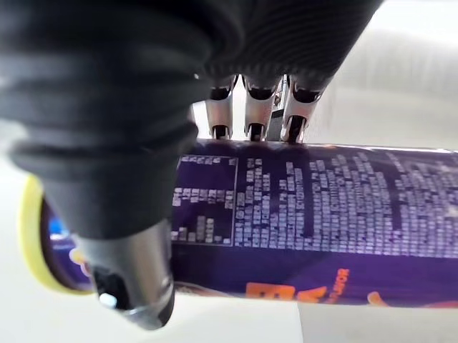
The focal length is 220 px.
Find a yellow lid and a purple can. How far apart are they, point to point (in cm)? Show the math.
Yellow lid: at (32, 198), depth: about 9.5 cm
Purple can: at (326, 224), depth: about 9.3 cm
Difference across the image: about 12.8 cm
Depth difference = 9.5 - 9.3 = 0.2 cm
Distance = sqrt(difference across the image^2 + depth difference^2) = sqrt(12.8^2 + 0.2^2) = 12.8 cm
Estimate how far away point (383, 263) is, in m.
0.091
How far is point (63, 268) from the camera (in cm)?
10.1
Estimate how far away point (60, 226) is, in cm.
9.6
